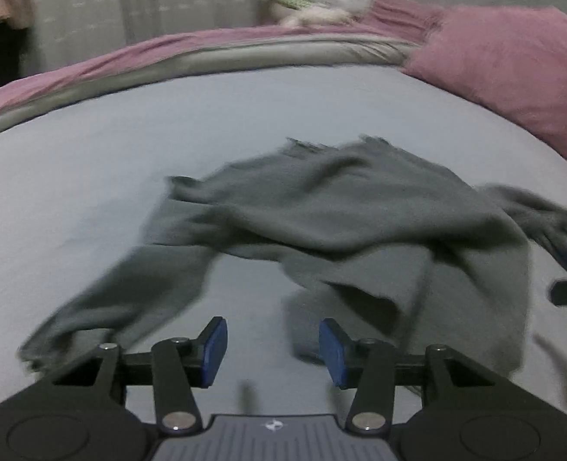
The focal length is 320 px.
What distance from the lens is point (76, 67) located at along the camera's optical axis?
0.828 m

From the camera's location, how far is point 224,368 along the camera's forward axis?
192mm

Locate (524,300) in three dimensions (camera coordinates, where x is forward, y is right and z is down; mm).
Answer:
(172, 167, 45)

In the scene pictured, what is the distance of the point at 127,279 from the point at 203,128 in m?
0.364

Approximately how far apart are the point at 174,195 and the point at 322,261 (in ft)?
0.531

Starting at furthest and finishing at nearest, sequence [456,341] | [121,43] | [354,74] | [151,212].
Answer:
1. [121,43]
2. [354,74]
3. [151,212]
4. [456,341]

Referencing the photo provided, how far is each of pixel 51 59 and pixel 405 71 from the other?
2.183 meters

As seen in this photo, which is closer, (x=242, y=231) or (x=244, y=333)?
(x=244, y=333)

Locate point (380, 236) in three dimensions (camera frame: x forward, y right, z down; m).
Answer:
(0.237, 0.074, 0.004)

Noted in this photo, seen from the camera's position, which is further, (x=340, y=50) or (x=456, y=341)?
(x=340, y=50)

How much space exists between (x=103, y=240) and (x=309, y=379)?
24.0 cm

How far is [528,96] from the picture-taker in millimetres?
515

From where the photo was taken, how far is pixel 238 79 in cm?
77.4

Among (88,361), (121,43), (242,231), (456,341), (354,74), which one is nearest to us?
(88,361)

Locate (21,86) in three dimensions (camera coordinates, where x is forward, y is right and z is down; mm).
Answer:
(839, -995, -579)

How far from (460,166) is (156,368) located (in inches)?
17.99

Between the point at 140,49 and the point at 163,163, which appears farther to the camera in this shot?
the point at 140,49

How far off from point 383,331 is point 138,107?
690 millimetres

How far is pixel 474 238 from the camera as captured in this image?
8.04 inches

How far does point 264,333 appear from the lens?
0.213 metres

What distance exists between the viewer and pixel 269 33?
877 mm

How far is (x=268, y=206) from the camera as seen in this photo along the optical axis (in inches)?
12.47

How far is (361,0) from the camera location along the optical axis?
1607 mm
